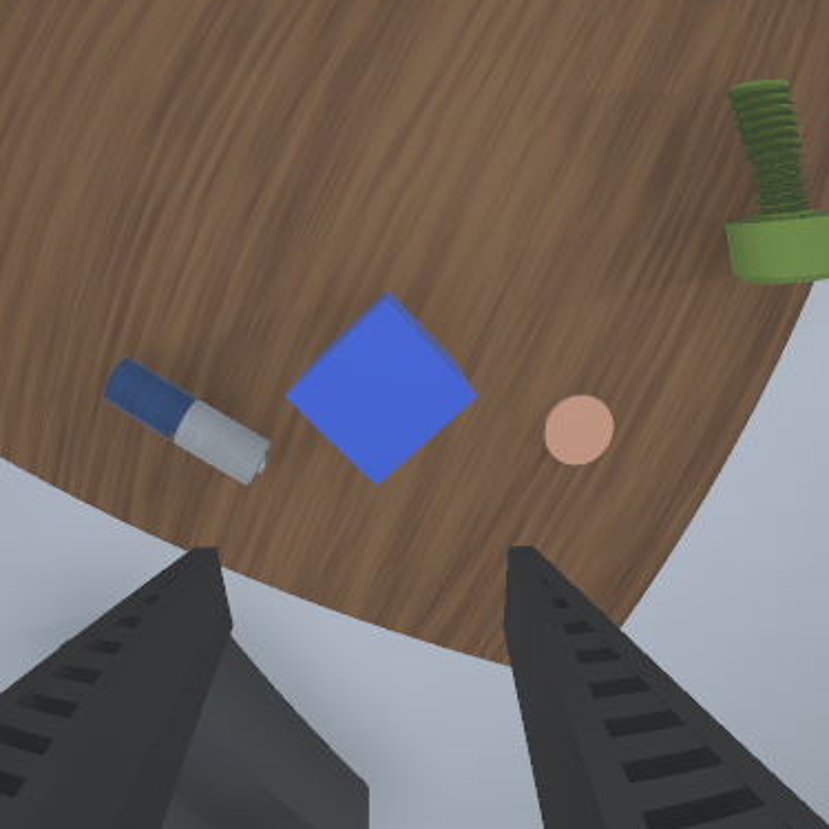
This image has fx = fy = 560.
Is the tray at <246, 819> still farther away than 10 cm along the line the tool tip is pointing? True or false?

False.

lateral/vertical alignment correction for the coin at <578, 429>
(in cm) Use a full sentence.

To aim the arm at the coin at <578, 429>, jog it 5.8 cm to the right and 0.5 cm up.

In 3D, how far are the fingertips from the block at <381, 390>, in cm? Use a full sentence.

The gap from the gripper tips to the block at <381, 390> is around 4.5 cm.

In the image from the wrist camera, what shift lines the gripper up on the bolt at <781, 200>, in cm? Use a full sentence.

To point right at the bolt at <781, 200>, I need to shift 11.0 cm to the right and 7.7 cm up.

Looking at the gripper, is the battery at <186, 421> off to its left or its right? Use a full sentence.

The side of the gripper that the battery at <186, 421> is on is the left.

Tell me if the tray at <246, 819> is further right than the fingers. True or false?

False.

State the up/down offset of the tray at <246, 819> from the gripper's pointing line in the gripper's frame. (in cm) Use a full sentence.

The gripper's vertical error to the tray at <246, 819>, expressed in its own frame, is 18.6 cm down.

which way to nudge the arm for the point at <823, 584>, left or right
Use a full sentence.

For alignment with the point at <823, 584>, the direction of travel is right.

